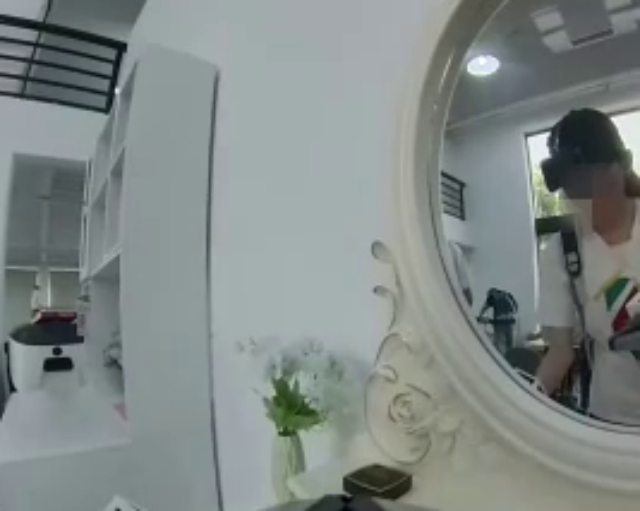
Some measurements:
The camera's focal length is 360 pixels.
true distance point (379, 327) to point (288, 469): 26 cm
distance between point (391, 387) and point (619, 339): 29 cm
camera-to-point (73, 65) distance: 302 cm
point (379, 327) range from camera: 51 cm
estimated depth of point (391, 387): 47 cm
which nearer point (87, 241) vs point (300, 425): Point (300, 425)
